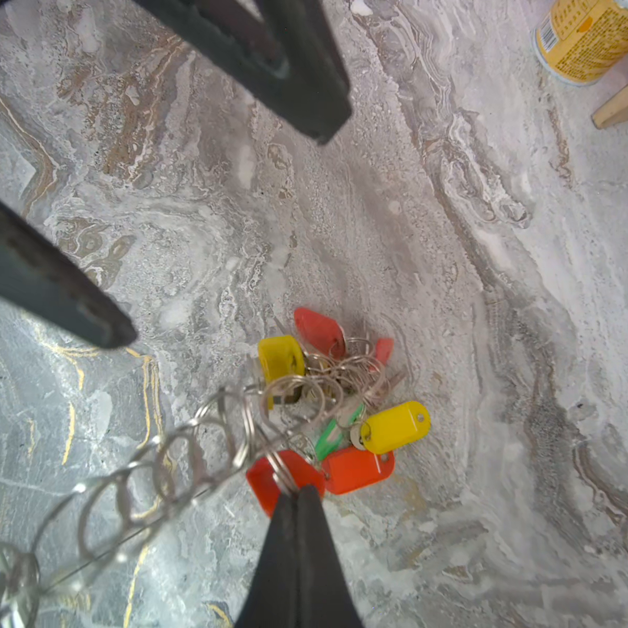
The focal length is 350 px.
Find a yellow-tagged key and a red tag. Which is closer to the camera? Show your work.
Yellow-tagged key: pixel (396, 426), depth ≈ 20.3 cm
Red tag: pixel (319, 330), depth ≈ 22.8 cm
Comparison: 20.3 < 22.8
Closer to the camera: yellow-tagged key
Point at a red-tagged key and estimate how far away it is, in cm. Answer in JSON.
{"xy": [354, 467], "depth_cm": 20.0}
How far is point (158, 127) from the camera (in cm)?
25.5
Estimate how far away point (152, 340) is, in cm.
22.2
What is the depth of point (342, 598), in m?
0.061
